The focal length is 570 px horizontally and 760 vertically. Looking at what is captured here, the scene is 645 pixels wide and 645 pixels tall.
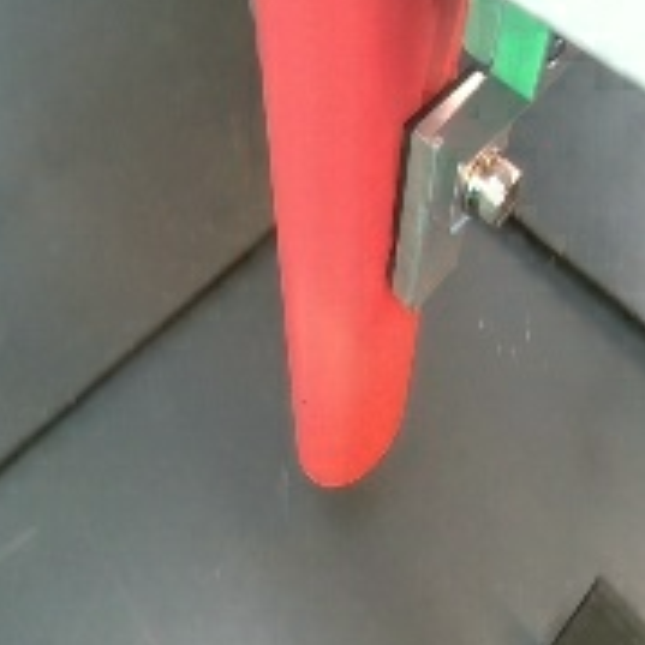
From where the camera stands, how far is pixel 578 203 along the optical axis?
30.7 centimetres

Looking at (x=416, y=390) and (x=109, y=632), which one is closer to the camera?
(x=109, y=632)

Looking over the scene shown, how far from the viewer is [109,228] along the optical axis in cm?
27.4

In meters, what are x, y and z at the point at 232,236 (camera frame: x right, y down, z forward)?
(-0.049, -0.035, 0.308)

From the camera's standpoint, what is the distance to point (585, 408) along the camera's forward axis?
27.8cm

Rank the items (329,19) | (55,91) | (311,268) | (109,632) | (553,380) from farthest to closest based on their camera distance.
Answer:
1. (553,380)
2. (55,91)
3. (109,632)
4. (311,268)
5. (329,19)

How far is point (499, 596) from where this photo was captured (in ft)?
0.781

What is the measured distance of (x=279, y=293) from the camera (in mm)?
310

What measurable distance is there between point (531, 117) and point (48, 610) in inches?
12.06

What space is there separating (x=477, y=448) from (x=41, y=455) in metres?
0.207

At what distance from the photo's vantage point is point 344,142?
115 millimetres

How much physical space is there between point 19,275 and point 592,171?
291mm

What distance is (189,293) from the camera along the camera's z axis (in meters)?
0.297

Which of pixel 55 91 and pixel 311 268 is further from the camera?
pixel 55 91

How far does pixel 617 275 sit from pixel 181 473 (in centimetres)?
23.5

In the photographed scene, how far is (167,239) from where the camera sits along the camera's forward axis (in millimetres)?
289

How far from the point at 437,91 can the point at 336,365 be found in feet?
0.217

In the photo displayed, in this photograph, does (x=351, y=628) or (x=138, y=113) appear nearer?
(x=351, y=628)

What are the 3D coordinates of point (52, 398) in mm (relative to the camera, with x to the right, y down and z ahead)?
(-127, 27, 265)

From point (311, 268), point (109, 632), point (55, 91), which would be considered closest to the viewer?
point (311, 268)

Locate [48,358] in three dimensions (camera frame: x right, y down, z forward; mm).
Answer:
(-128, 13, 263)

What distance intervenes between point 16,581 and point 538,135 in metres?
0.312

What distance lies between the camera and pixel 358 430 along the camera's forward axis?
7.31 inches
